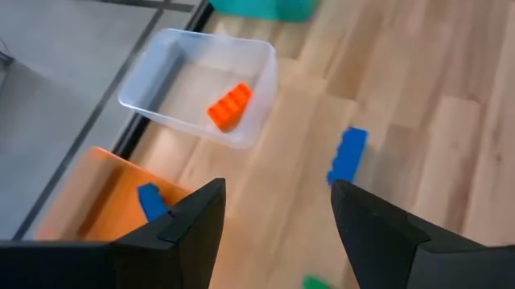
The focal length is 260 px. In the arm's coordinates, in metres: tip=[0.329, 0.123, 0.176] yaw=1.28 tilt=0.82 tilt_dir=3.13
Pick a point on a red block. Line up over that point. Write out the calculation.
Red block: pixel (229, 107)
Spot straight below the gripper: (321, 236)
Offset right in the image ~ -0.097 m
Offset up in the image ~ 0.158 m
Image right, in the arm's axes = (cos(yaw), sin(yaw)) = (cos(1.28), sin(1.28)) = (0.287, 0.958)
Image up, in the arm's axes = (-sin(yaw), cos(yaw)) = (-0.958, 0.287)
Move = offset right * image right + offset up * image up = -0.097 * (0.287, 0.958) + 0.158 * (-0.958, 0.287) = (-0.179, -0.048) m
Target = tip + move = (0.329, 0.123) + (-0.179, -0.048) = (0.150, 0.075) m
Distance to move = sqrt((-0.179)**2 + (-0.048)**2) = 0.185 m
Lined up before the move (within 0.02 m)? 0.185 >= 0.02, so no
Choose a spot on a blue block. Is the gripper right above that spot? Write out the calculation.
Blue block: pixel (150, 200)
Spot straight below the gripper: (321, 236)
Offset right in the image ~ -0.191 m
Offset up in the image ~ 0.043 m
Image right, in the arm's axes = (cos(yaw), sin(yaw)) = (cos(1.28), sin(1.28)) = (0.287, 0.958)
Image up, in the arm's axes = (-sin(yaw), cos(yaw)) = (-0.958, 0.287)
Move = offset right * image right + offset up * image up = -0.191 * (0.287, 0.958) + 0.043 * (-0.958, 0.287) = (-0.096, -0.171) m
Target = tip + move = (0.329, 0.123) + (-0.096, -0.171) = (0.233, -0.048) m
Distance to move = sqrt((-0.096)**2 + (-0.171)**2) = 0.196 m
Lined up (within 0.02 m)? 0.196 >= 0.02, so no
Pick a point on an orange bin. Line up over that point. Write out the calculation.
Orange bin: pixel (96, 200)
Spot straight below the gripper: (321, 236)
Offset right in the image ~ -0.294 m
Offset up in the image ~ 0.053 m
Image right, in the arm's axes = (cos(yaw), sin(yaw)) = (cos(1.28), sin(1.28)) = (0.287, 0.958)
Image up, in the arm's axes = (-sin(yaw), cos(yaw)) = (-0.958, 0.287)
Move = offset right * image right + offset up * image up = -0.294 * (0.287, 0.958) + 0.053 * (-0.958, 0.287) = (-0.135, -0.266) m
Target = tip + move = (0.329, 0.123) + (-0.135, -0.266) = (0.194, -0.143) m
Distance to move = sqrt((-0.135)**2 + (-0.266)**2) = 0.298 m
Lined up before the move (within 0.02 m)? 0.298 >= 0.02, so no
